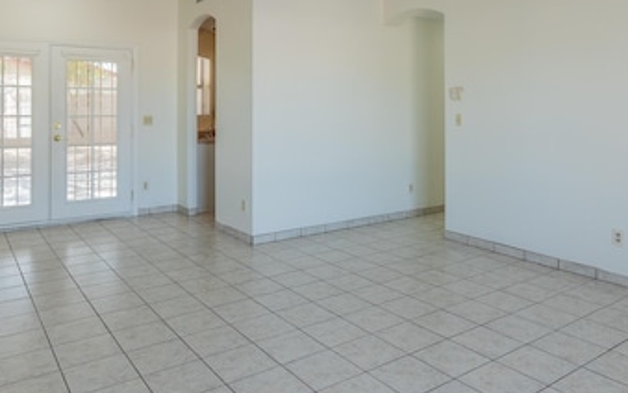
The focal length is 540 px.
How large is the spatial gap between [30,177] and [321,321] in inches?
176

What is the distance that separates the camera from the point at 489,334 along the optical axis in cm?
330

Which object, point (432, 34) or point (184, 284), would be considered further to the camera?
point (432, 34)

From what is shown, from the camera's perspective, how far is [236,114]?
18.8 feet

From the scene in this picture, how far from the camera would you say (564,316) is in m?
3.57

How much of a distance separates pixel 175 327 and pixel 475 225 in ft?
10.3

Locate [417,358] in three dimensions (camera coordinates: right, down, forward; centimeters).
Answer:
(58, 89, 300)

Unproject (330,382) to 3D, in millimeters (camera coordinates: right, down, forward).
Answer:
(88, 932, 2759)

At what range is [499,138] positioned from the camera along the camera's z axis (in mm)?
4947

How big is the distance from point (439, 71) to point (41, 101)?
190 inches

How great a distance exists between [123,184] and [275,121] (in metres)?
2.54

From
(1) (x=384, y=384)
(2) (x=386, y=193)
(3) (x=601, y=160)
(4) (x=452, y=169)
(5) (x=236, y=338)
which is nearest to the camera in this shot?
(1) (x=384, y=384)

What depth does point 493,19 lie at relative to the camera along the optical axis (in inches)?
190

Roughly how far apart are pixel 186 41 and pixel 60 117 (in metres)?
1.78

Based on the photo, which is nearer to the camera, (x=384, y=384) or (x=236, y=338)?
(x=384, y=384)

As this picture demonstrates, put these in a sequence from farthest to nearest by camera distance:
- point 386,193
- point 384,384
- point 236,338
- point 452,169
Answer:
point 386,193 → point 452,169 → point 236,338 → point 384,384

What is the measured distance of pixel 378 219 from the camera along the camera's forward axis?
21.1 feet

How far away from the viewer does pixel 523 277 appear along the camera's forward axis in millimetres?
4393

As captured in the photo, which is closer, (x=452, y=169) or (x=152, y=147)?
(x=452, y=169)

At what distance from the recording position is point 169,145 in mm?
7184

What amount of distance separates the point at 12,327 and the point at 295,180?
2.99m

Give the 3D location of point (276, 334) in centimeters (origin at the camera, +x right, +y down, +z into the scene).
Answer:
(-22, 84, 336)

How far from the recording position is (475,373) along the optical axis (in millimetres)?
2824
